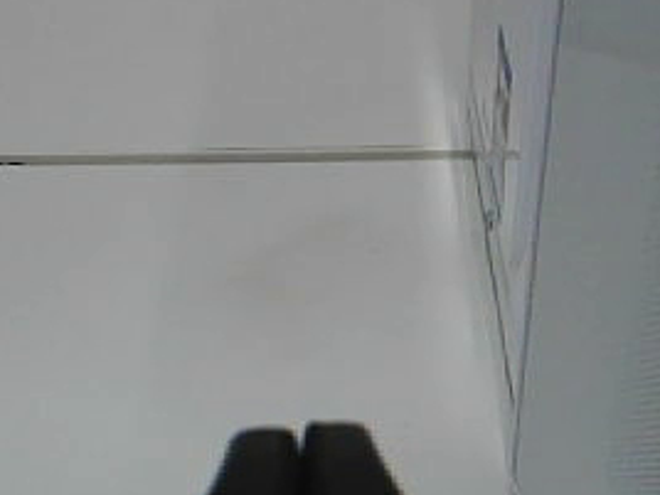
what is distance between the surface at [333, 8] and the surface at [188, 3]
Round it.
I get 0.09 metres.
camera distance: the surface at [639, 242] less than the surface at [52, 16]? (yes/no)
yes
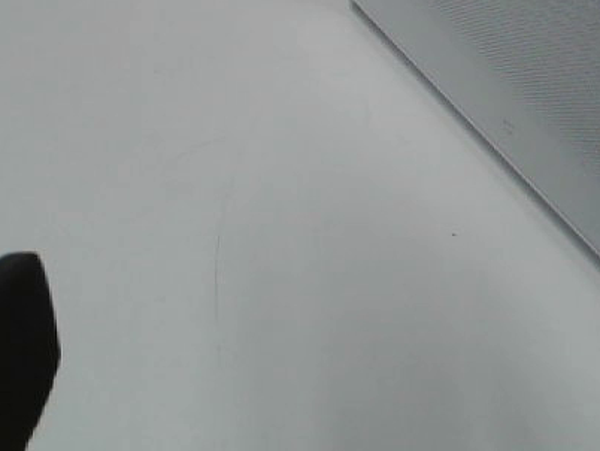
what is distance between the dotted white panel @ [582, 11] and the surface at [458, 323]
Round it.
I get 0.17 metres.
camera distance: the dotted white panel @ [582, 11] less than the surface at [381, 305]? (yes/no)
yes
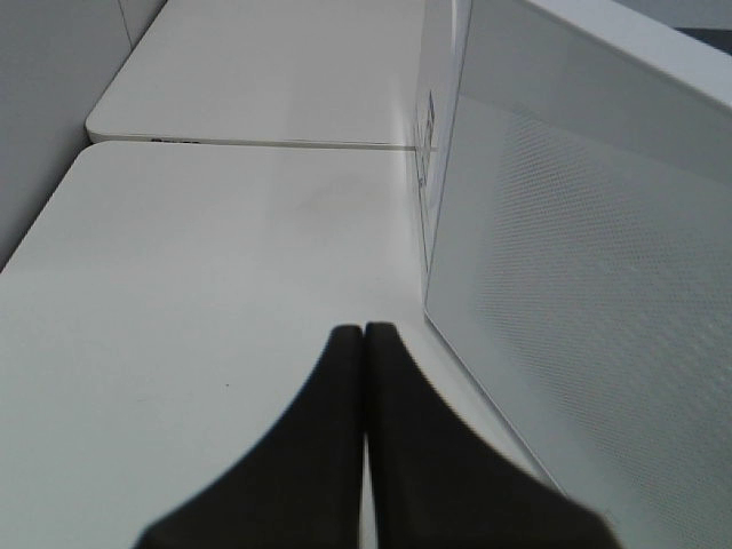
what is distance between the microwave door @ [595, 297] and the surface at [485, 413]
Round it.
I get 0.13 metres.
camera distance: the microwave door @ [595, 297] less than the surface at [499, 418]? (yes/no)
yes
